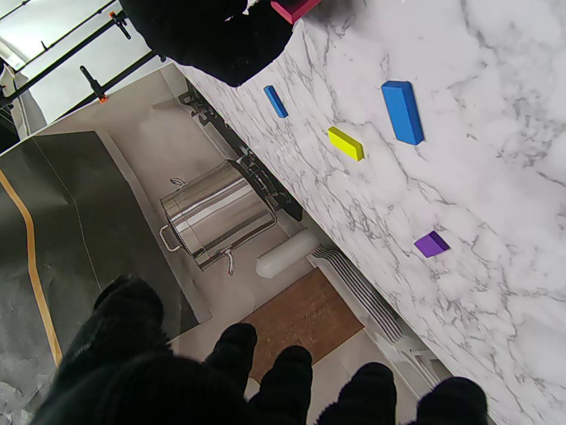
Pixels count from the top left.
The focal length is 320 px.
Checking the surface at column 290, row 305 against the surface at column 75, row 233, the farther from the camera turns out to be the surface at column 75, row 233.
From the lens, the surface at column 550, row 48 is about 13.0 centimetres away.
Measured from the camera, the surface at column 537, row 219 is 18.9 centimetres away.
